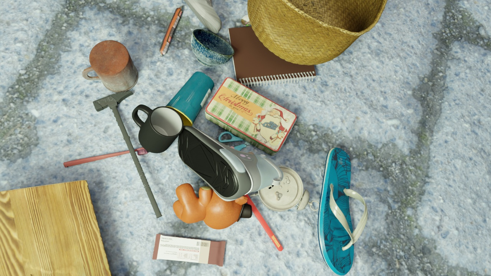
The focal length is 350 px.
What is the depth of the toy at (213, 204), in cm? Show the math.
Edge pixels: (173, 203), (240, 217)
True span ~ 15.0 cm
Span in pixels = sqrt((240 - 173)**2 + (217 - 203)**2) = 68 px
Distance from the camera = focal length * true span / span in pixels = 350 * 15.0 / 68 = 77.2 cm
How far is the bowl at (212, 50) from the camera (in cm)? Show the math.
Edge pixels: (191, 48), (233, 48)
True span ~ 10.5 cm
Span in pixels = 233 - 191 = 42 px
Distance from the camera = focal length * true span / span in pixels = 350 * 10.5 / 42 = 87.5 cm
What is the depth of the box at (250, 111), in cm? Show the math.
Edge pixels: (213, 95), (287, 136)
True span ~ 20.7 cm
Span in pixels = sqrt((287 - 213)**2 + (136 - 95)**2) = 85 px
Distance from the camera = focal length * true span / span in pixels = 350 * 20.7 / 85 = 85.2 cm
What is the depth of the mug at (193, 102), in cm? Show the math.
Edge pixels: (211, 78), (180, 114)
True span ~ 11.6 cm
Span in pixels = sqrt((211 - 180)**2 + (114 - 78)**2) = 48 px
Distance from the camera = focal length * true span / span in pixels = 350 * 11.6 / 48 = 84.6 cm
